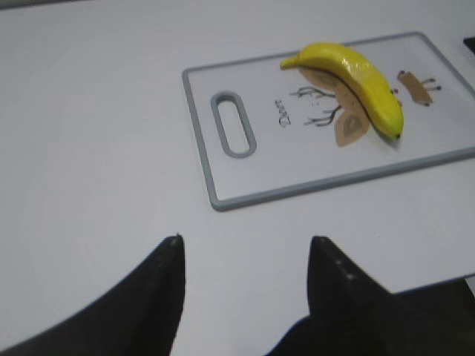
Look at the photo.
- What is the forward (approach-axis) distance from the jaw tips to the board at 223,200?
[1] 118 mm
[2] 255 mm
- [2]
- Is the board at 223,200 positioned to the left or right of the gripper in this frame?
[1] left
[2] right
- [1]
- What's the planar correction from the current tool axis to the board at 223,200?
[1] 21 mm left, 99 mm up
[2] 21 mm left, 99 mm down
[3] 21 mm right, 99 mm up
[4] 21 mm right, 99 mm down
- [2]
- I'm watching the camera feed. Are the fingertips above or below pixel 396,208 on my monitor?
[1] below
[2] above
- [1]
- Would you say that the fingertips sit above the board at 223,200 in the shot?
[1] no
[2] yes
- [1]
